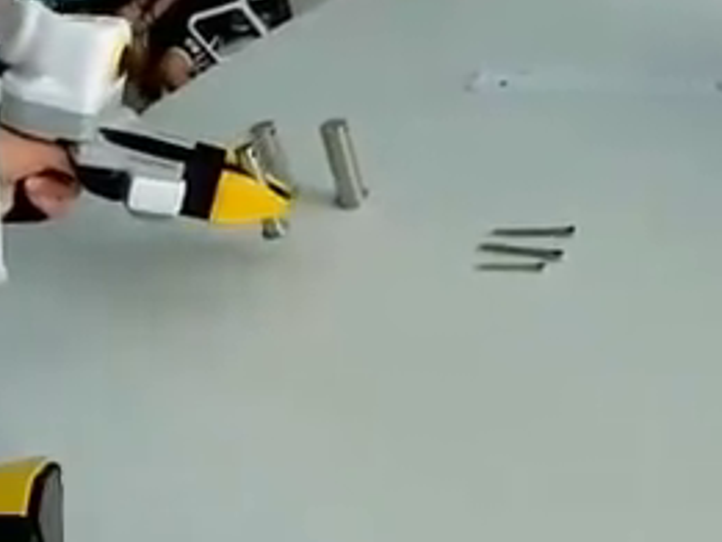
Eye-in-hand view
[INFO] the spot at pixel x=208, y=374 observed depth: 0.326 metres.
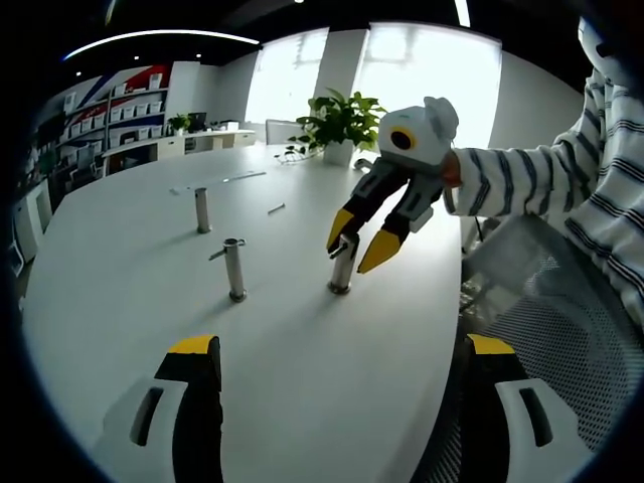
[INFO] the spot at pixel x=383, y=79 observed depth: 2.024 metres.
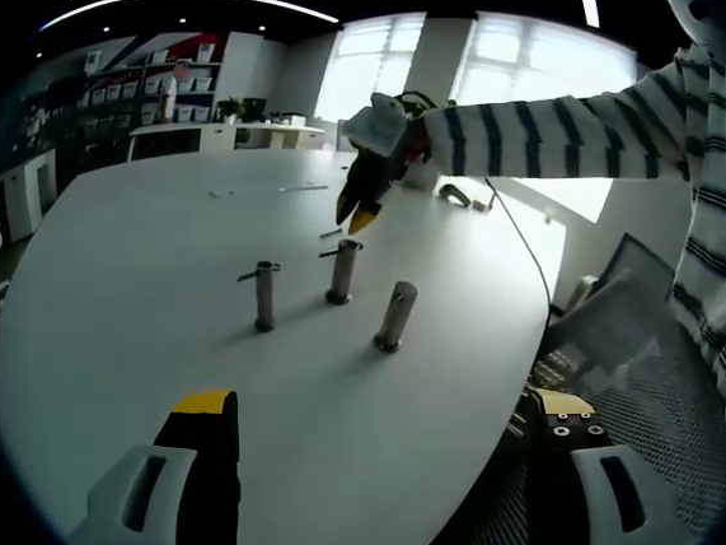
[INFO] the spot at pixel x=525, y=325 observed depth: 0.326 metres.
